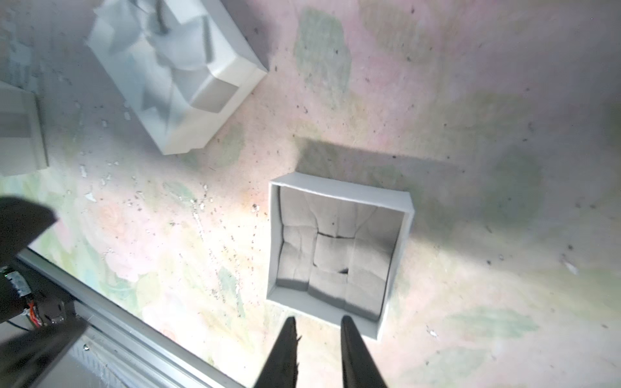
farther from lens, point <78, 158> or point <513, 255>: point <78, 158>
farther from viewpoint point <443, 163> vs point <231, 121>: point <231, 121>
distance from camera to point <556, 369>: 12.1 cm
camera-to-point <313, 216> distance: 12.4 cm
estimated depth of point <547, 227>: 10.7 cm
